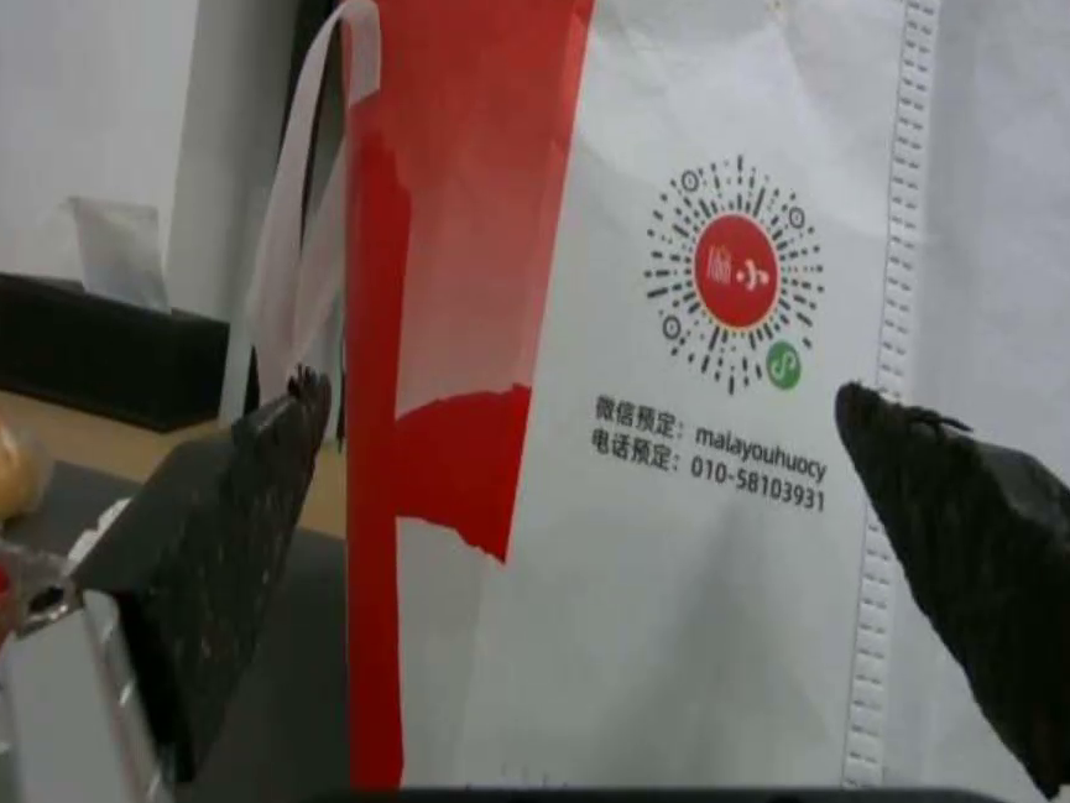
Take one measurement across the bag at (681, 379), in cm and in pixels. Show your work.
Physical size ≈ 16.1 cm
Edges: (347, 387), (911, 375)
Size in the image = sqrt((911 - 347)^2 + (387 - 375)^2) = 564 px
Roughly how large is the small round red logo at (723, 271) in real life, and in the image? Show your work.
Physical size ≈ 2.2 cm
Edges: (694, 271), (778, 271)
Size in the image = 778 - 694 = 84 px
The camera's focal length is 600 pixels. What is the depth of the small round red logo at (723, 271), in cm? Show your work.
Distance = focal length * physical size / size in the image = 600 * 2.2 / 84 = 15.7 cm
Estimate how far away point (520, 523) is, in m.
0.145
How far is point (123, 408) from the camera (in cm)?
66.5
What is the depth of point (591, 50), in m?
0.156
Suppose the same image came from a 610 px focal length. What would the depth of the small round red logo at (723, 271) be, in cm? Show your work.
Distance = focal length * physical size / size in the image = 610 * 2.2 / 84 = 16.0 cm
